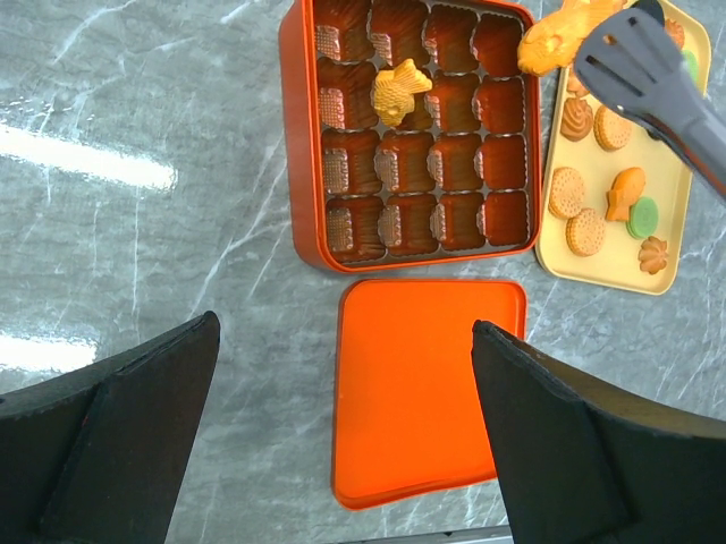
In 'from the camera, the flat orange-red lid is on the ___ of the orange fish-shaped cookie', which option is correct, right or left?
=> left
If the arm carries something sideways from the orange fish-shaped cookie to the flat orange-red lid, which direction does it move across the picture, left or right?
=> left
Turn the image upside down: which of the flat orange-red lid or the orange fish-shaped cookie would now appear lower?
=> the orange fish-shaped cookie
